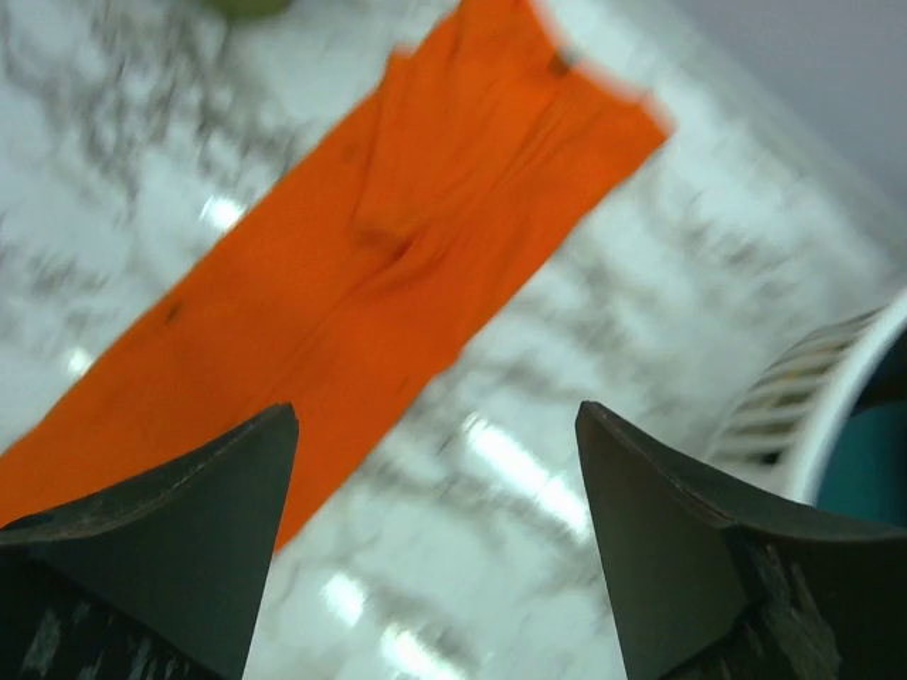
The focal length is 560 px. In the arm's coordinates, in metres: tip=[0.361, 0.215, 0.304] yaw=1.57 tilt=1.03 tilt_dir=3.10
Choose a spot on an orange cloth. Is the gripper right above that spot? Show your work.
Orange cloth: at (355, 284)
Where the gripper would land: (423, 428)
Error right in the image ≈ -0.053 m
Error up in the image ≈ 0.113 m
Image right, in the arm's axes = (cos(yaw), sin(yaw)) = (cos(1.57), sin(1.57)) = (0.001, 1.000)
Image up, in the arm's axes = (-sin(yaw), cos(yaw)) = (-1.000, 0.001)
Move = error right × image right + error up × image up = -0.053 × (0.001, 1.000) + 0.113 × (-1.000, 0.001) = (-0.113, -0.053) m
Target = tip + move = (0.361, 0.215) + (-0.113, -0.053) = (0.248, 0.162) m
Length of the move = √((-0.113)² + (-0.053)²) = 0.125 m
Lined up (within 0.02 m)? 0.125 ≥ 0.02, so no
